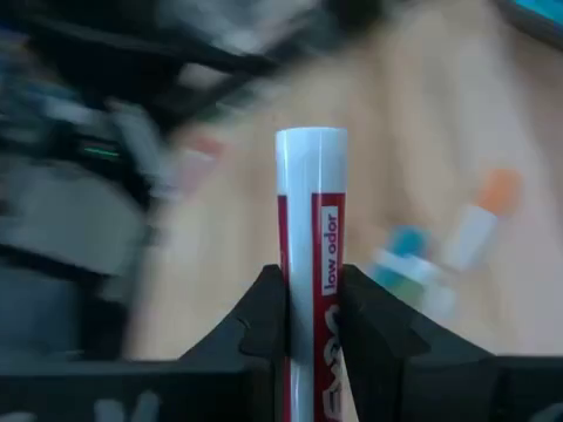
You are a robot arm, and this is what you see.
ok so the point at [348, 22] and the point at [446, 108], which one is further away from the camera in this shot
(a) the point at [348, 22]
(b) the point at [446, 108]
Answer:
a
How much more depth does the point at [367, 266] have than the point at [520, 366]?
(a) 0.311 m
(b) 2.804 m
(c) 0.647 m
(d) 1.347 m
Answer:
a
Give me the range from the camera to the point at [53, 54].
(a) 0.252 m
(b) 2.340 m
(c) 0.530 m
(d) 1.114 m
Answer:
c
